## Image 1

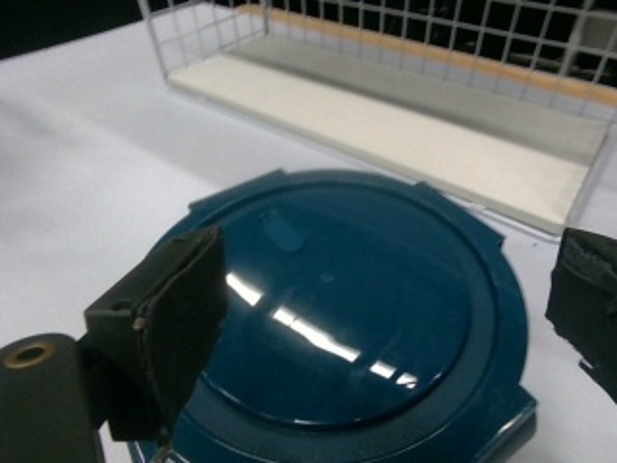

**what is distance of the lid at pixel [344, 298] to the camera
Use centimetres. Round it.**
15 cm

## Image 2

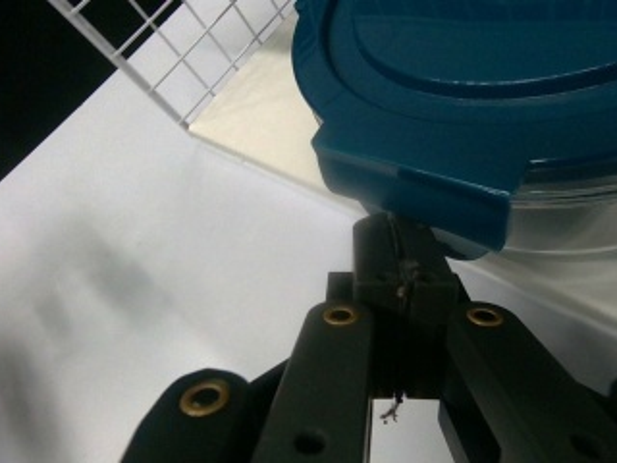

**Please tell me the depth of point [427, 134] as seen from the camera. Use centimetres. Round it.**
9 cm

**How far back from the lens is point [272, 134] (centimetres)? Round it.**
23 cm

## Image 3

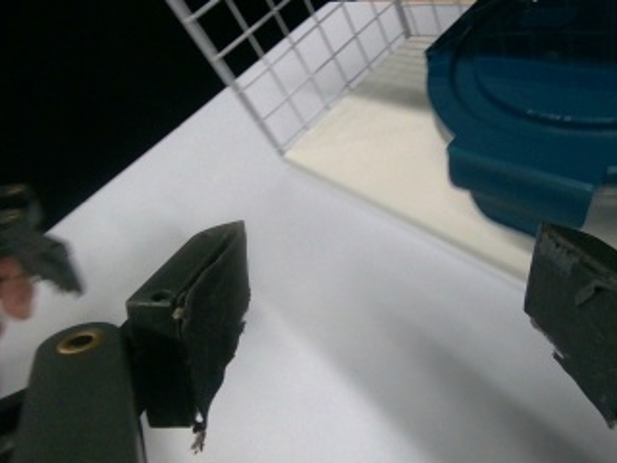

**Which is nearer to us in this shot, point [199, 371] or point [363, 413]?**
point [199, 371]

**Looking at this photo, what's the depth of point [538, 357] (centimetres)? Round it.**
16 cm

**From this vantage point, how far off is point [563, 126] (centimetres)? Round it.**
13 cm

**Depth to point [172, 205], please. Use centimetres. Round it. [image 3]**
38 cm

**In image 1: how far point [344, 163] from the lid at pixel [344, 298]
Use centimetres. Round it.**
20 cm

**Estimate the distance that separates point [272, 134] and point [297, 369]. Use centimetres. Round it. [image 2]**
19 cm

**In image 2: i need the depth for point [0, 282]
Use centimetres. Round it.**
31 cm

